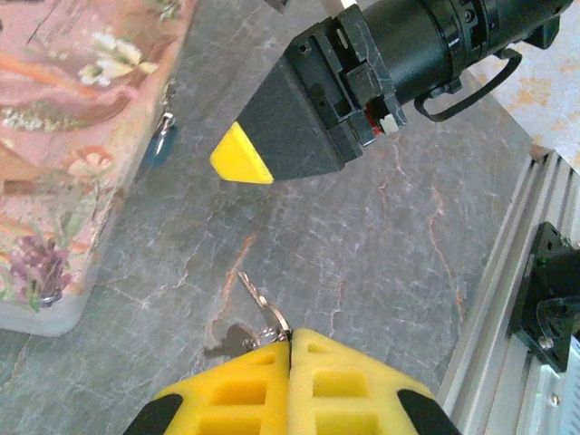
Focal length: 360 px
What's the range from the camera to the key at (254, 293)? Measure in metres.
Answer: 0.240 metres from the camera.
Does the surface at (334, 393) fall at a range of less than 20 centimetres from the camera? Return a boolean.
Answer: True
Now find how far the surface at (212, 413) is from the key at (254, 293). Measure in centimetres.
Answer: Roughly 18.1 centimetres in a straight line.
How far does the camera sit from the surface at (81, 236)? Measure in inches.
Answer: Close to 5.1 inches.
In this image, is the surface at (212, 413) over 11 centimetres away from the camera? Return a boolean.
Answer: False
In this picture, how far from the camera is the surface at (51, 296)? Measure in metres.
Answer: Estimated at 0.118 metres.
